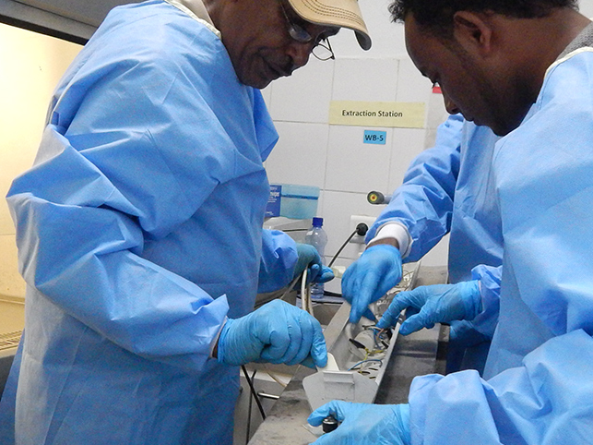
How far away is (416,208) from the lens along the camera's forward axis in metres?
1.92

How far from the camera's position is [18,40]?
1805 mm

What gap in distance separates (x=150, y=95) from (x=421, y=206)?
1.02 metres

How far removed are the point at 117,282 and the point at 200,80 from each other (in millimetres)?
354

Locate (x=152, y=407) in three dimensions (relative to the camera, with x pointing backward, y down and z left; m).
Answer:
(-1.14, 0.30, 0.23)

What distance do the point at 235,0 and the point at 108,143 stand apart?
1.15 feet

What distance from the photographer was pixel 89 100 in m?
1.10

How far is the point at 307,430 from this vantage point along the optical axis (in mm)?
1012

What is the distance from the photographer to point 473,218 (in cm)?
161

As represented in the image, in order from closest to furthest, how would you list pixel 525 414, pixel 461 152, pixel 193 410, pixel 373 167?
1. pixel 525 414
2. pixel 193 410
3. pixel 461 152
4. pixel 373 167

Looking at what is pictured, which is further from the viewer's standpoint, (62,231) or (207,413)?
(207,413)

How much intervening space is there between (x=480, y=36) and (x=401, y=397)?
58 cm

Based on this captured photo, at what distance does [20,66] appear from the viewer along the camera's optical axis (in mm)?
1836

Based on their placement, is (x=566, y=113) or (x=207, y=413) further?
(x=207, y=413)

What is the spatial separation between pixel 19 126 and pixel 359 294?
0.99 meters

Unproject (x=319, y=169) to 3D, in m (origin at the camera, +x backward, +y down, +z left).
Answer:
(-2.89, -0.21, -0.09)

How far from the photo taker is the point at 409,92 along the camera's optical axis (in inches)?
109

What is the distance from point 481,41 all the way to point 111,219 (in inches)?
21.9

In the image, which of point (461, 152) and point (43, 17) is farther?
point (461, 152)

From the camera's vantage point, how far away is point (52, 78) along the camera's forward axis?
72.4 inches

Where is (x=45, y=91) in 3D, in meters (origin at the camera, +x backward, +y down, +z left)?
(-1.85, -0.33, 0.64)

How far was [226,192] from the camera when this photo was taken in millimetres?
1211

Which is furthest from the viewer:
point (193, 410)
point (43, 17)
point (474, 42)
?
point (43, 17)
